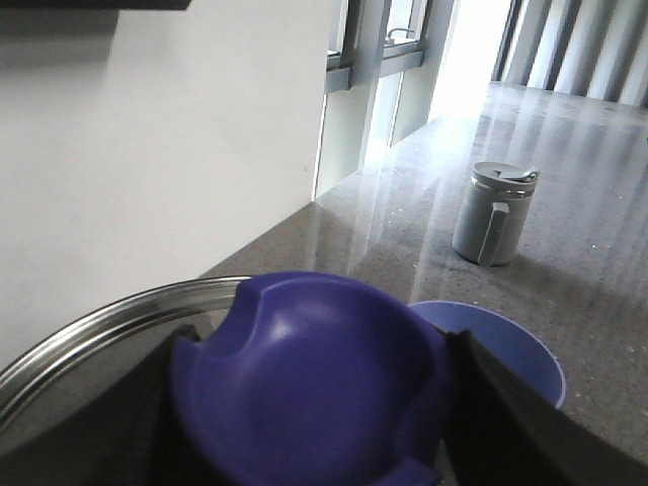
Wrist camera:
**Question:** Could you tell me how long the grey cup near (500, 187) is in the real world? Answer in a sentence.
**Answer:** The true length of the grey cup near (500, 187), not its pixel size, is 14.3 centimetres.

**Question:** Could you tell me whether the grey cup near (500, 187) would fit into a gap 4.5 centimetres wide?
**Answer:** No.

